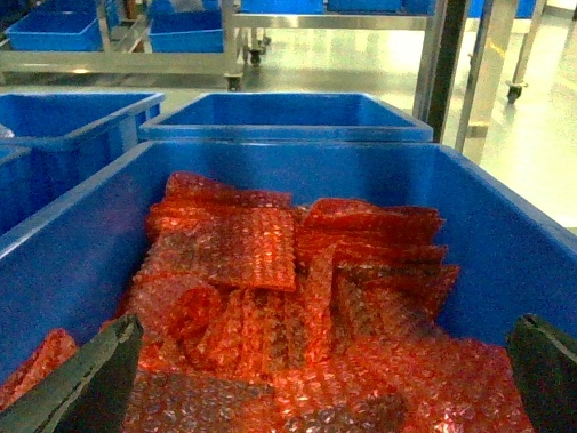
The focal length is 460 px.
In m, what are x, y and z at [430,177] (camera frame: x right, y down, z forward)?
(0.163, -0.045, 0.532)

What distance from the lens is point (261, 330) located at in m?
0.33

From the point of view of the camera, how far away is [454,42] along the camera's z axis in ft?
2.44

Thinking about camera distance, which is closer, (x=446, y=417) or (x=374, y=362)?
(x=446, y=417)

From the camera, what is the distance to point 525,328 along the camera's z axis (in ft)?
0.32

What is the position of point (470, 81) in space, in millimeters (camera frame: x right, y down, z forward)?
(309, -230, 787)

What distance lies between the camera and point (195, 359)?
283 millimetres

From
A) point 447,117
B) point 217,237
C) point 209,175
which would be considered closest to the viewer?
point 217,237

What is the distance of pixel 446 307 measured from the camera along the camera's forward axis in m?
0.45

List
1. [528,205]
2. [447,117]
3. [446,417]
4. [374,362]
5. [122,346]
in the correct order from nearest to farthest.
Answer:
1. [122,346]
2. [446,417]
3. [374,362]
4. [528,205]
5. [447,117]

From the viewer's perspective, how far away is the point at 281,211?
46.8 centimetres

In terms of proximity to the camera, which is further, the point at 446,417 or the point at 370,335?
the point at 370,335

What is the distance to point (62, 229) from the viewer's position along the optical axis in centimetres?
30.4

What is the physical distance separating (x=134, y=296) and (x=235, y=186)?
19.6cm

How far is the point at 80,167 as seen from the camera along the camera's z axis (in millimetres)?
573

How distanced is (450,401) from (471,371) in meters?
0.03

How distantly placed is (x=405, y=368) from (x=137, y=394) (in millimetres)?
146

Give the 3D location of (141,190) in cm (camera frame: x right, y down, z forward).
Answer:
(-14.8, -2.6, 45.7)

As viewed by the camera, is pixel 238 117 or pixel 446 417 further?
pixel 238 117

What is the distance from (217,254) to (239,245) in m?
0.02

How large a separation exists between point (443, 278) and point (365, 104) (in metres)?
0.56

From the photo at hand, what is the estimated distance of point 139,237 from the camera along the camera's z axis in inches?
17.61

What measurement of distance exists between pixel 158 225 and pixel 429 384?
0.31 m
